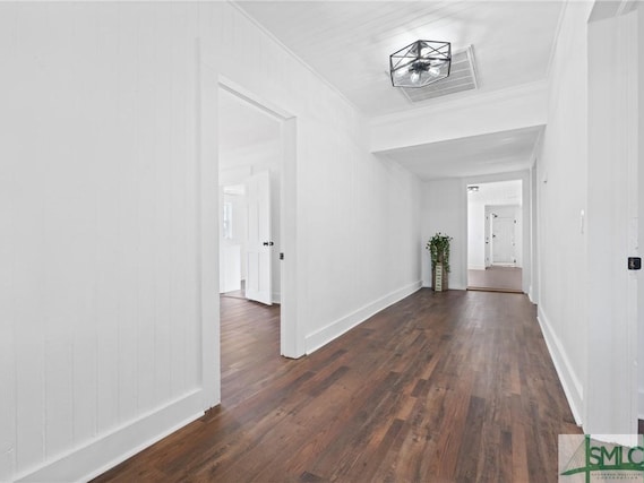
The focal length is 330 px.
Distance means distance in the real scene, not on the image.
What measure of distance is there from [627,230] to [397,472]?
5.28ft

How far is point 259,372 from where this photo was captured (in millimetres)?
2671

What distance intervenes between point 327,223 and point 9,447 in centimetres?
276

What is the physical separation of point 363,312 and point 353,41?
9.82ft

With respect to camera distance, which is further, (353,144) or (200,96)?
(353,144)

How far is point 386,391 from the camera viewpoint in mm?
2349

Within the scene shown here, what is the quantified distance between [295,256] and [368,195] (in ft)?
6.09

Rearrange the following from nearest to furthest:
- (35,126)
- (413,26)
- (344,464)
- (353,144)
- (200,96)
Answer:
(35,126) < (344,464) < (200,96) < (413,26) < (353,144)

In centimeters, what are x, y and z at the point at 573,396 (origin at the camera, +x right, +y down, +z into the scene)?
(157, 97, 212)

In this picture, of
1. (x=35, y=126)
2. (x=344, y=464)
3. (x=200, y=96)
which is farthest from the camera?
(x=200, y=96)

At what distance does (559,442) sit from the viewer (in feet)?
5.81

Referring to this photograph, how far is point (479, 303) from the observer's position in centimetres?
532

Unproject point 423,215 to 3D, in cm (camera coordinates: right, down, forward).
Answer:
(219, -56, 722)

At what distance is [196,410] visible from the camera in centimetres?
199

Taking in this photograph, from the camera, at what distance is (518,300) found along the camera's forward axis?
552 cm

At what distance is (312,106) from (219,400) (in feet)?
8.83

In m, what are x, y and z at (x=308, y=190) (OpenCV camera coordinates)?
(-0.14, -0.49, 3.17)

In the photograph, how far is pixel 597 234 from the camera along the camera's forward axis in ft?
5.63

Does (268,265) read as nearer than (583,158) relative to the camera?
No

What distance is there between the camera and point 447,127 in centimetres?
397

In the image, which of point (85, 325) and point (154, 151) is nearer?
point (85, 325)

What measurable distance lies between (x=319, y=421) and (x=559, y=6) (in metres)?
3.25

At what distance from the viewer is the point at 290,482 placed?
1481 mm
